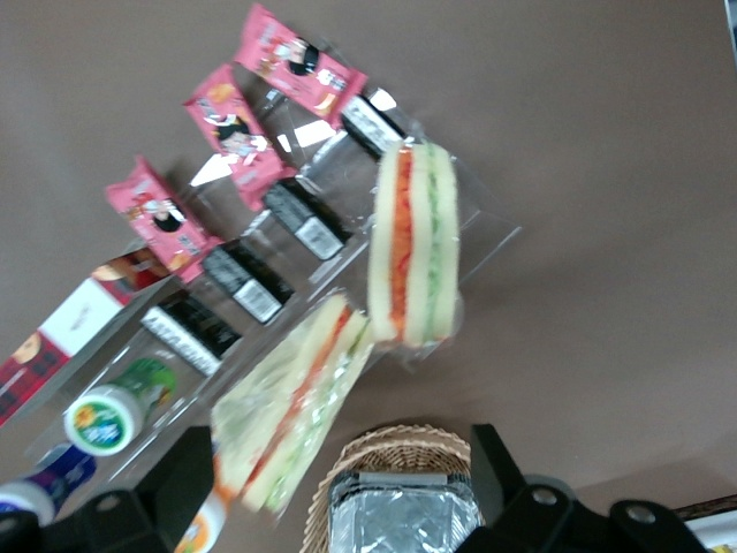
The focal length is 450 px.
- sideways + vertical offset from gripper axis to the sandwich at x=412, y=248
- The alignment correction needed for the sandwich at x=412, y=248 in the gripper's own frame is 0.033 m to the right and 0.056 m up.
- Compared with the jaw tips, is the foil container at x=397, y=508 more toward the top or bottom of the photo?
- The foil container at x=397, y=508 is closer to the bottom edge than the jaw tips.
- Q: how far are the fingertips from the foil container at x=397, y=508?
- Something like 0.396 m.
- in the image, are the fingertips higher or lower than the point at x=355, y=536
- In the image, the fingertips appear higher than the point at x=355, y=536.
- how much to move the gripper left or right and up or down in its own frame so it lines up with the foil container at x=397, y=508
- It's 0.035 m to the right and 0.246 m down.
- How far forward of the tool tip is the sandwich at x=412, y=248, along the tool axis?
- It's 0.122 m.
